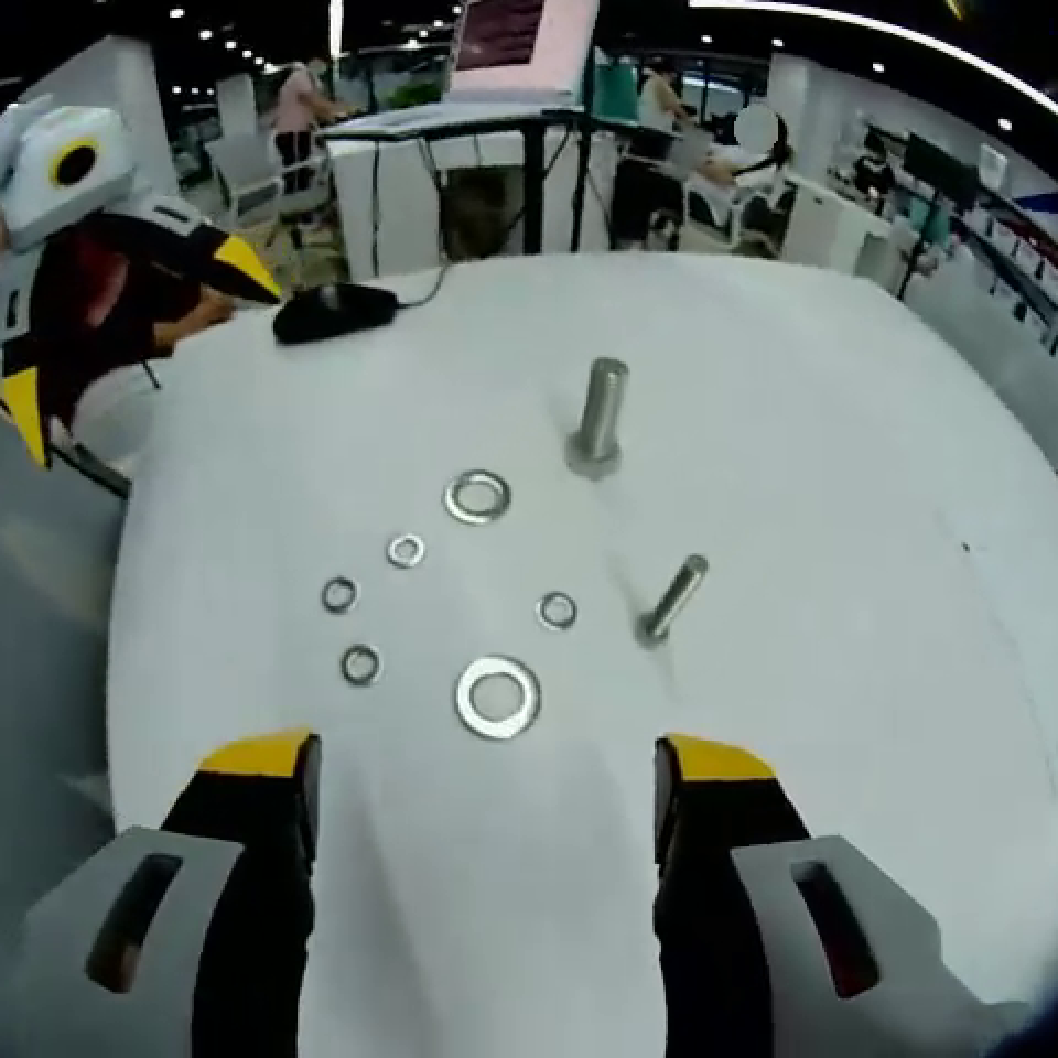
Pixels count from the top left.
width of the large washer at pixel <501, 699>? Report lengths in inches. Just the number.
1.4
